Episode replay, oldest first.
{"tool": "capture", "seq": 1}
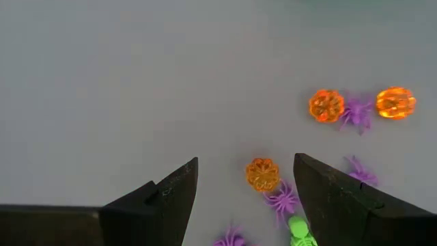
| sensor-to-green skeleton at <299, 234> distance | 0.146 m |
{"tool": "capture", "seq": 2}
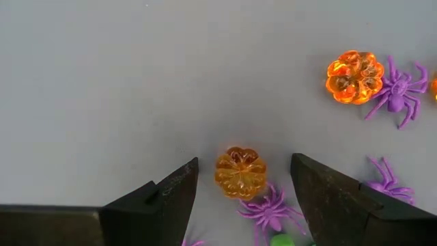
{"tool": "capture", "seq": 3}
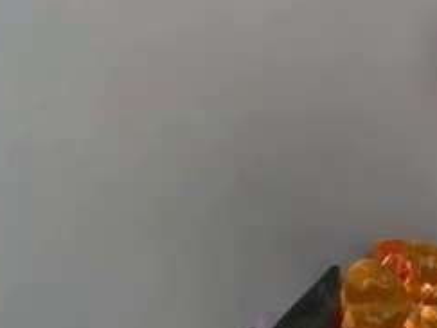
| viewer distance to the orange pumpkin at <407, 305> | 0.090 m |
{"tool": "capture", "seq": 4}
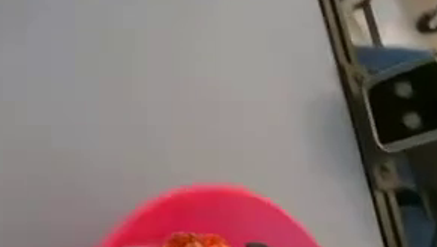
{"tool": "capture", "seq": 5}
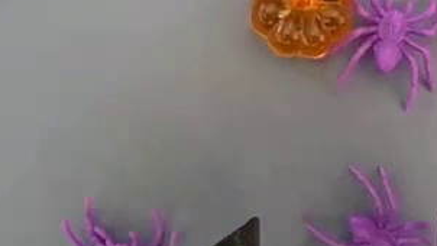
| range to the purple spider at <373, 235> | 0.109 m |
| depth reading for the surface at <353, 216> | 0.109 m |
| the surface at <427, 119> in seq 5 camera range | 0.109 m |
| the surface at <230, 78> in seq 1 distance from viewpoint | 0.159 m |
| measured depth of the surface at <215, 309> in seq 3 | 0.109 m |
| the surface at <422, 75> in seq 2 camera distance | 0.101 m |
